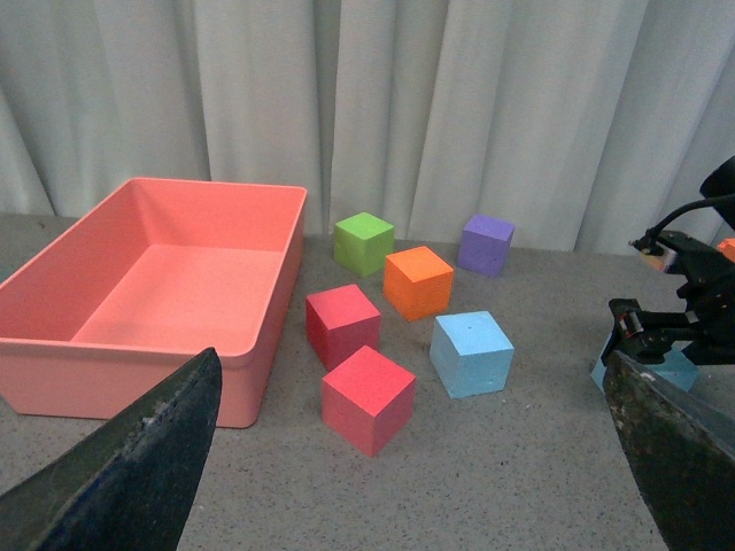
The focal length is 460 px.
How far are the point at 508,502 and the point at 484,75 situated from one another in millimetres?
493

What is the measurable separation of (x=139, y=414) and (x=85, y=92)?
738 millimetres

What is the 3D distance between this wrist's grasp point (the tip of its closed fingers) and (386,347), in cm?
42.4

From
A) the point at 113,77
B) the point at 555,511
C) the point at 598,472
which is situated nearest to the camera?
the point at 555,511

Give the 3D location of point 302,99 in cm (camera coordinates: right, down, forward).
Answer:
(-8.7, -24.9, 62.2)

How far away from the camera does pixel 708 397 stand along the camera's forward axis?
480mm

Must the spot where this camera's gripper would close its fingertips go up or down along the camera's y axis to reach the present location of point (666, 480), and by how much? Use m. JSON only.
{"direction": "down", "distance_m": 0.017}

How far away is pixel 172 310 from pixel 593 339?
51.0 centimetres

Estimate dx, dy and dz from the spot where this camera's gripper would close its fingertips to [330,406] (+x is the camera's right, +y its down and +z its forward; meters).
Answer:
(-0.042, 0.092, 0.304)

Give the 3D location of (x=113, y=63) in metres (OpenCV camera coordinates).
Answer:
(-0.332, -0.287, 0.594)

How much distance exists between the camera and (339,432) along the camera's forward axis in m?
0.41

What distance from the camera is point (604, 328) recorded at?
0.57 meters

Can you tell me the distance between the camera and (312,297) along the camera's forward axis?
1.605 feet

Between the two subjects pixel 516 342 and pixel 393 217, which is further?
pixel 393 217

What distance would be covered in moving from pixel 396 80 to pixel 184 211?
0.35 metres

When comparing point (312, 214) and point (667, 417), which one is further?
point (312, 214)

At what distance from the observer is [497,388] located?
1.543ft

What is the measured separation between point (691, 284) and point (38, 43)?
814mm

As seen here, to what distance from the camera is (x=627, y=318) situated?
1.321 feet

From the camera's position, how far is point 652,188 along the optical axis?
660mm

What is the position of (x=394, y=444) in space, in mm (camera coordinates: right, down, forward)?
(25, 146, 412)

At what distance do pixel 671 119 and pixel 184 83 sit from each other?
2.193 ft

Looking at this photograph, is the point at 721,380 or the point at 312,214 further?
the point at 312,214

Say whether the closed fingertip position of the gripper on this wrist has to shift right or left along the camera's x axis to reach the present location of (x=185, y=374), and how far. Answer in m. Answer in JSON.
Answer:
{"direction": "left", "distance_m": 0.044}

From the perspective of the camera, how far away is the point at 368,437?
1.262 ft

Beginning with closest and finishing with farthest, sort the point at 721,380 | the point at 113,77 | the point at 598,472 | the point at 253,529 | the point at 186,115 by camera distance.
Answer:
the point at 253,529
the point at 598,472
the point at 721,380
the point at 113,77
the point at 186,115

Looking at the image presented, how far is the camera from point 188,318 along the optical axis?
0.54 metres
